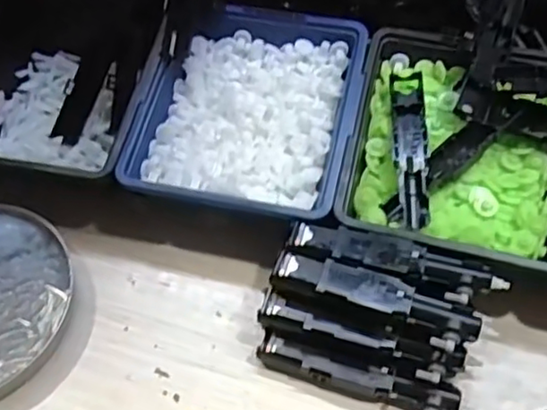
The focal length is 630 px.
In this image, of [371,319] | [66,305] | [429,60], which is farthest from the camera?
[429,60]

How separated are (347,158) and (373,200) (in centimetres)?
3.2

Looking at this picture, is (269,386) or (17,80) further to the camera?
(17,80)

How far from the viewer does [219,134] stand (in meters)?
0.445

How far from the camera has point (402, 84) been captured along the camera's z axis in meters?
0.454

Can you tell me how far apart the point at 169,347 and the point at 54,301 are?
0.086m

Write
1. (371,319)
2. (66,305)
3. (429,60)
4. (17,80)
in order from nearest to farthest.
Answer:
(371,319) < (66,305) < (429,60) < (17,80)

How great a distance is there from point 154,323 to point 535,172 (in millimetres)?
269

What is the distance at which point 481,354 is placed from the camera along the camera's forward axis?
401 millimetres

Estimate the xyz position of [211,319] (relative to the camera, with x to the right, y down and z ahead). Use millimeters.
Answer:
(-41, 75, 416)

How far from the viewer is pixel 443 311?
1.178 feet

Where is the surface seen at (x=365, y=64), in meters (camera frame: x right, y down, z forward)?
(0.066, -0.100, 0.452)

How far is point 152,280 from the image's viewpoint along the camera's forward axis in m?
0.436

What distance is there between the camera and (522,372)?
396mm

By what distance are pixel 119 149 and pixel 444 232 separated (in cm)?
22.0

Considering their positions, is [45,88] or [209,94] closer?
[209,94]

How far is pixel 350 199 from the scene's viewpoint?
0.410 meters

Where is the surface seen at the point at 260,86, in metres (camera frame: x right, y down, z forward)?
(-0.010, -0.088, 0.469)

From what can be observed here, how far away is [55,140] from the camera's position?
1.522 ft

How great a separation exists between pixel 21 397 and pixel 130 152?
0.169m

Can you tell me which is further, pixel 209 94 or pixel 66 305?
pixel 209 94

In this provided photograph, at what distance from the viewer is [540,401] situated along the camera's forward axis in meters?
0.383

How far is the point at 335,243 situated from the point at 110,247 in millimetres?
169
